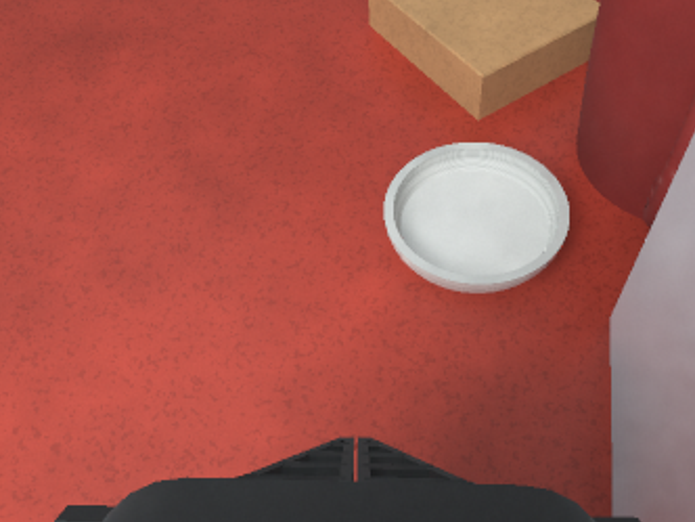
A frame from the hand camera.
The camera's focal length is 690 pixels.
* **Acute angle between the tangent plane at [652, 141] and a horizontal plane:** 87°
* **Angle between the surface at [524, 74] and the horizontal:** 90°
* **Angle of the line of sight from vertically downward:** 36°
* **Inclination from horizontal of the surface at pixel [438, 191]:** 1°
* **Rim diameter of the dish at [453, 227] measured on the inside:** 2.3 inches
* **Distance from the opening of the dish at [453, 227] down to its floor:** 0.4 inches
